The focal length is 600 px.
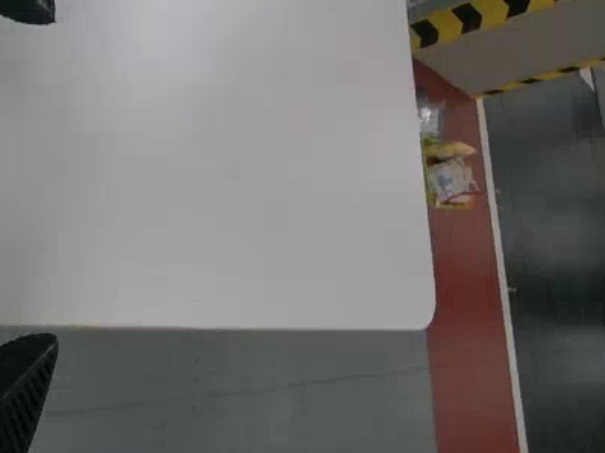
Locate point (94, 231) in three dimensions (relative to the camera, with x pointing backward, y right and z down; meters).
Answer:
(-0.301, -0.105, 0.002)

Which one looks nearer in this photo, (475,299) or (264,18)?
(264,18)

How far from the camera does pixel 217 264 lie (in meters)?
0.365

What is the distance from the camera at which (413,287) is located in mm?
546

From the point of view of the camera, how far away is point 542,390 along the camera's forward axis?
3261 mm

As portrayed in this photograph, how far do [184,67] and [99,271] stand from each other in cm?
14.4

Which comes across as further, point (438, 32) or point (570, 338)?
point (570, 338)

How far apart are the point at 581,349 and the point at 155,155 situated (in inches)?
165.17

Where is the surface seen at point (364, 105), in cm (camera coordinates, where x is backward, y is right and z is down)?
(-53.9, 5.6, -11.1)

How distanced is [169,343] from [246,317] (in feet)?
3.382

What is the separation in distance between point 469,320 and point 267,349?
1.339 m

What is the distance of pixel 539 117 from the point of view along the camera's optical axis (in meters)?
4.210

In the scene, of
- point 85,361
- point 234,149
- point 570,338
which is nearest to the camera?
point 234,149

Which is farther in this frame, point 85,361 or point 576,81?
point 576,81

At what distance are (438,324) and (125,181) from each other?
223.5cm

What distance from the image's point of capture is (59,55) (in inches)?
11.83

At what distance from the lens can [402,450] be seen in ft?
6.716

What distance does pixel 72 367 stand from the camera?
1169 mm

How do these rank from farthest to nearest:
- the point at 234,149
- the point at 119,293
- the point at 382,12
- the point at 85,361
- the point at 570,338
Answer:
1. the point at 570,338
2. the point at 85,361
3. the point at 382,12
4. the point at 234,149
5. the point at 119,293

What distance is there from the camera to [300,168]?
0.447 m

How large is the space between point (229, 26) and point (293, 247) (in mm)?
163

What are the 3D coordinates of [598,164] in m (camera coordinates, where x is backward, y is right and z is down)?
(-5.604, 2.781, -0.590)

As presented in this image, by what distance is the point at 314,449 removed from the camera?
1698 mm
